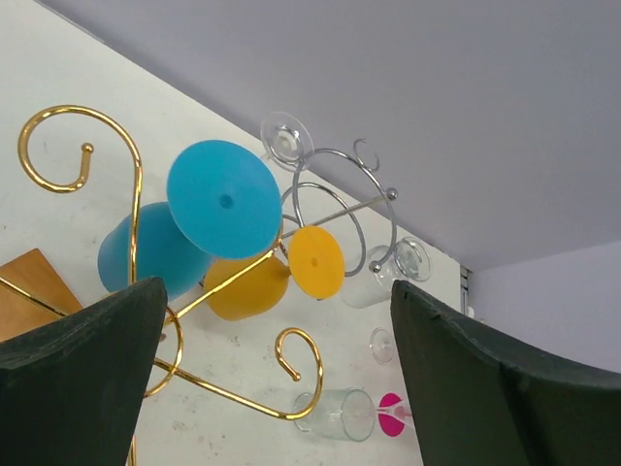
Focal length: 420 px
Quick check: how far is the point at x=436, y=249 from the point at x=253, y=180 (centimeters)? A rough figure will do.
~84cm
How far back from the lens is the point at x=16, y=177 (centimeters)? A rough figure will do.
~48cm
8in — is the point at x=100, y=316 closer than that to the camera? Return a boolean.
true
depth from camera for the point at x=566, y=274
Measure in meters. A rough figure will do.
~0.95m
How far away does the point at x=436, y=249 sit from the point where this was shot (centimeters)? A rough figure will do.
~103cm
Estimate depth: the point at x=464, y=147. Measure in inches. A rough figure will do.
~28in
